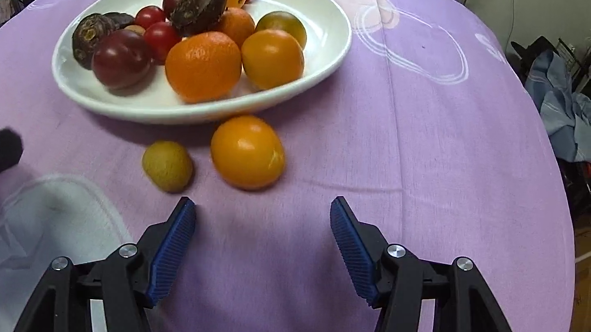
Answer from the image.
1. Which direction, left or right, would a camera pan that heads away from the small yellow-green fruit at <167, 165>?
right
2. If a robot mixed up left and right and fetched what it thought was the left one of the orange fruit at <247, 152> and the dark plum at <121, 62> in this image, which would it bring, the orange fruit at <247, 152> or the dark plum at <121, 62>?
the orange fruit
